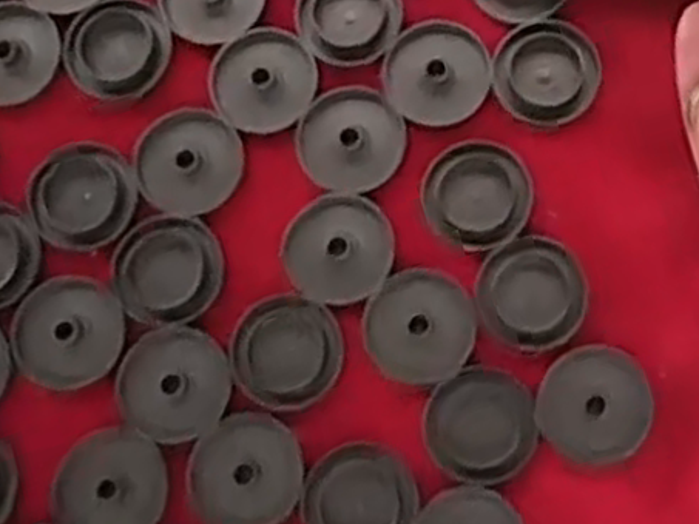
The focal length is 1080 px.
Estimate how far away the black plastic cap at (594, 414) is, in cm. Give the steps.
Endpoints: (594, 345), (594, 468)
Actual size ≈ 3.6 cm
Apparent size = 468 - 345 = 123 px
Depth = focal length * actual size / apparent size = 1080 * 3.6 / 123 = 31.6 cm
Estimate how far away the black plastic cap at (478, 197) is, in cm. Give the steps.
Endpoints: (420, 197), (534, 197)
Actual size ≈ 3.4 cm
Apparent size = 534 - 420 = 114 px
Depth = focal length * actual size / apparent size = 1080 * 3.4 / 114 = 32.2 cm
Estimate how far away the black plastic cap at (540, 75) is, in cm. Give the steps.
Endpoints: (492, 75), (602, 75)
Actual size ≈ 3.4 cm
Apparent size = 602 - 492 = 110 px
Depth = focal length * actual size / apparent size = 1080 * 3.4 / 110 = 33.4 cm
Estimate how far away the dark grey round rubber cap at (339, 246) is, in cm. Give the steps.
Endpoints: (339, 197), (339, 310)
Actual size ≈ 3.4 cm
Apparent size = 310 - 197 = 113 px
Depth = focal length * actual size / apparent size = 1080 * 3.4 / 113 = 32.5 cm
